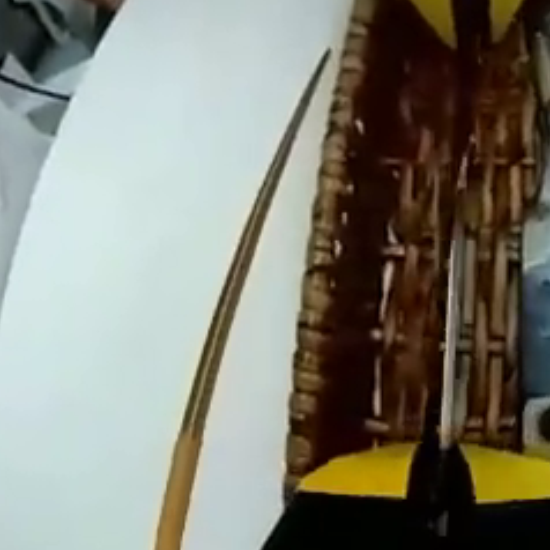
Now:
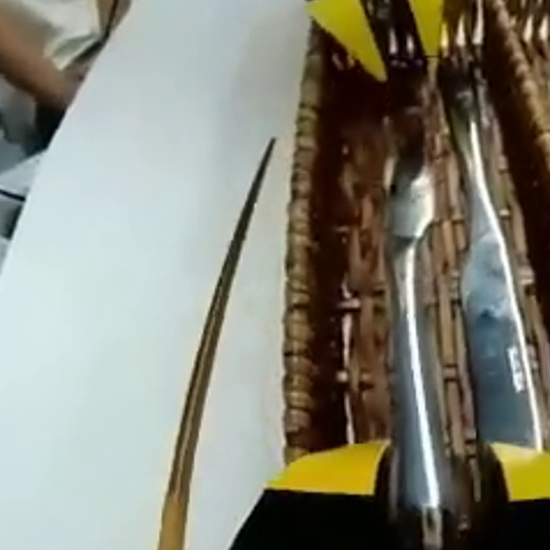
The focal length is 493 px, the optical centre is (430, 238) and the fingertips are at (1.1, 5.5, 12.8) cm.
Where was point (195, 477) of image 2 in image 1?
[209, 425]
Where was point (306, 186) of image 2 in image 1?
[345, 116]
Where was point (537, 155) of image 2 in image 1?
out of view
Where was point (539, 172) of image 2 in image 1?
out of view
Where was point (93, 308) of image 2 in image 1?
[124, 230]
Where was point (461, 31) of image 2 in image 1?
out of view
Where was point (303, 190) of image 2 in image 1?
[342, 122]
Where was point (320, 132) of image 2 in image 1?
[369, 52]
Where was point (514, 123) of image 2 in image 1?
out of view
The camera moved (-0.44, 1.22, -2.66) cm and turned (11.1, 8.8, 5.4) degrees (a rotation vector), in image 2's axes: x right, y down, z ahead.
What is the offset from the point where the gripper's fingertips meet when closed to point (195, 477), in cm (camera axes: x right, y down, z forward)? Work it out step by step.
Match in image 1: (209, 425)
Lens distortion: too large to triangulate
Estimated depth ~ 15.2 cm
Right of the camera ~ -8.8 cm
Down from the camera ~ 8.9 cm
Offset = (right, down, depth) - fingertips = (-8.8, 8.9, 15.2) - (1.1, 5.5, 12.8) = (-9.9, 3.4, 2.4) cm
Between the fingers? no
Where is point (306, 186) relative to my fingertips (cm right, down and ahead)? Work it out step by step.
Match in image 1: (345, 116)
Lens distortion: small
Corrected for the turn = (345, 116) rotated by (-11.1, -8.8, -5.4) degrees = (261, 223)
Shift in x = 261 - 306 = -45 px
Pixels from centre = 261 - 430 = -169 px
Depth = (focal length * move right - pixels from centre * move ahead) / shift = (493 * (-0.44) - (-169) * (-2.66)) / (-45) = (-216.92 - 449.54) / (-45) = -666.46 / (-45) = 14.8 cm
Right of the camera = (x - centre x) * depth / focal length = (306 - 430) * 14.8 / 493 = -3.7 cm
Down from the camera = (y - centre y) * depth / focal length = (186 - 238) * 14.8 / 493 = -1.6 cm
Offset = (right, down, depth) - fingertips = (-3.7, -1.6, 14.8) - (1.1, 5.5, 12.8) = (-4.8, -7.1, 2.0) cm
Between the fingers? no
